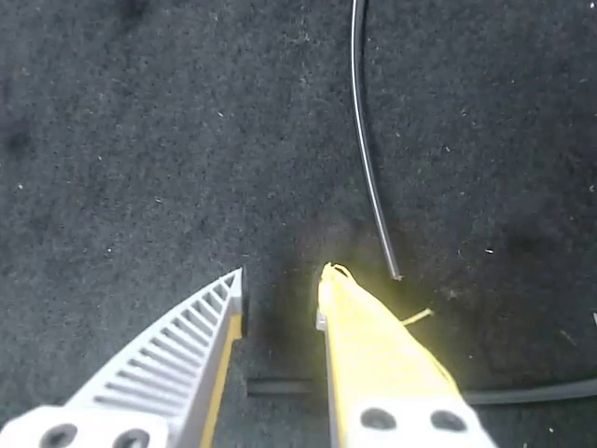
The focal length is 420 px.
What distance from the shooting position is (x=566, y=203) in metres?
0.128

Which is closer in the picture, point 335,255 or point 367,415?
point 367,415

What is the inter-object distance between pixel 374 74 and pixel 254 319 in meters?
0.087

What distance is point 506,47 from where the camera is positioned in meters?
0.133

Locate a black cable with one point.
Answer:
(365, 149)

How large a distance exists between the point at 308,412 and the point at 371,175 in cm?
7.6

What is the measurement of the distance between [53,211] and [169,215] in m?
0.040

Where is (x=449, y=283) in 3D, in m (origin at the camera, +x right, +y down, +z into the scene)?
(0.049, 0.020, 0.130)

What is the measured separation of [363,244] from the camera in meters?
0.133

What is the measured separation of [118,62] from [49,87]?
2.6 cm

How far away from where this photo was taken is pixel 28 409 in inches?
5.47

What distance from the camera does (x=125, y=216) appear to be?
14.1cm

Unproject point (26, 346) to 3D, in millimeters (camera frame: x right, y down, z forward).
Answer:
(-87, 43, 141)

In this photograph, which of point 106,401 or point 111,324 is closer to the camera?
point 106,401

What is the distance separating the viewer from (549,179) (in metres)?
0.129

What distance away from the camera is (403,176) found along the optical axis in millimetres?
133

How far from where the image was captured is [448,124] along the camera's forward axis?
5.24 inches

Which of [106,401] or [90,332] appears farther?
[90,332]
